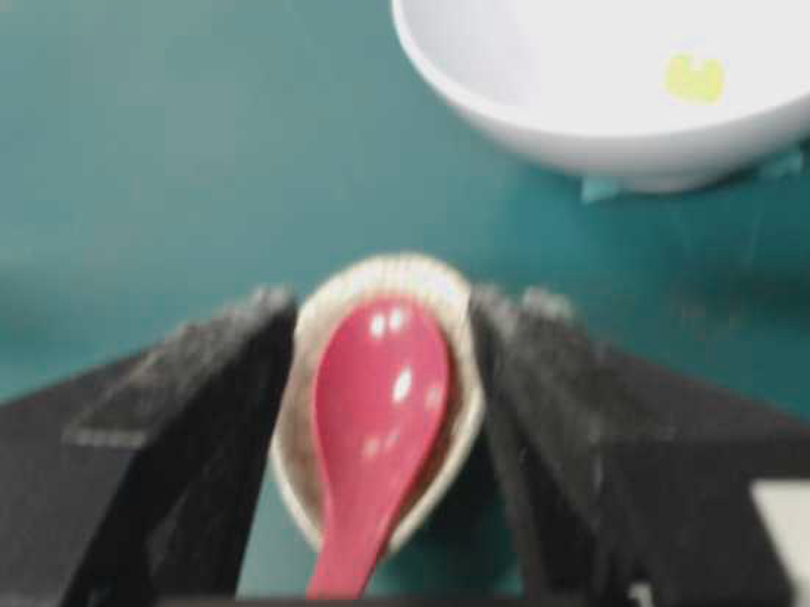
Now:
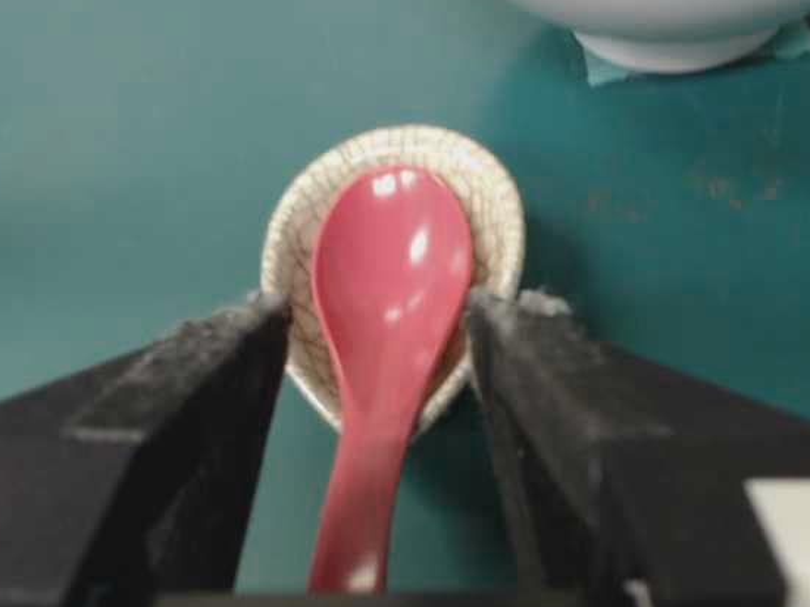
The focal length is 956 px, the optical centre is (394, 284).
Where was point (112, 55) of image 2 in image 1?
[163, 160]
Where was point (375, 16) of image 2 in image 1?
[395, 123]
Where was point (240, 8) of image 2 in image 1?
[276, 112]
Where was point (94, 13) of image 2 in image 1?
[150, 117]
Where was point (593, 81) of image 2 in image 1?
[586, 197]
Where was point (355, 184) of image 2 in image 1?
[351, 317]
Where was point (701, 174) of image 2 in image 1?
[677, 298]
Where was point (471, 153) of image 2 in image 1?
[451, 293]
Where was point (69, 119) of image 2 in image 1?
[124, 226]
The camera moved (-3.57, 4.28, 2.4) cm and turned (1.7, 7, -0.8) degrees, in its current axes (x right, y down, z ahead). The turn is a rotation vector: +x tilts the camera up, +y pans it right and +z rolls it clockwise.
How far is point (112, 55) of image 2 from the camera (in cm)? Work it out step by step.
Match in image 1: (163, 160)
Lens distortion: small
Corrected for the turn = (163, 160) rotated by (-1.7, -7, 0.8) degrees = (38, 180)
Disparity in y = 180 - 55 = 125 px
Pixels from centre = 180 - 284 = -104 px
Depth = (focal length · move down - pixels from centre · move ahead) / disparity = (956 · 4.28 - (-104) · 2.4) / 125 = (4091.68 - (-249.6)) / 125 = 4341.28 / 125 = 34.7 cm
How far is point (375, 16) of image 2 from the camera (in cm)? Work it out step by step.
Match in image 1: (395, 123)
Lens distortion: small
Corrected for the turn = (395, 123) rotated by (-1.7, -7, 0.8) degrees = (280, 150)
Disparity in y = 150 - 16 = 134 px
Pixels from centre = 150 - 284 = -134 px
Depth = (focal length · move down - pixels from centre · move ahead) / disparity = (956 · 4.28 - (-134) · 2.4) / 134 = (4091.68 - (-321.6)) / 134 = 4413.28 / 134 = 32.9 cm
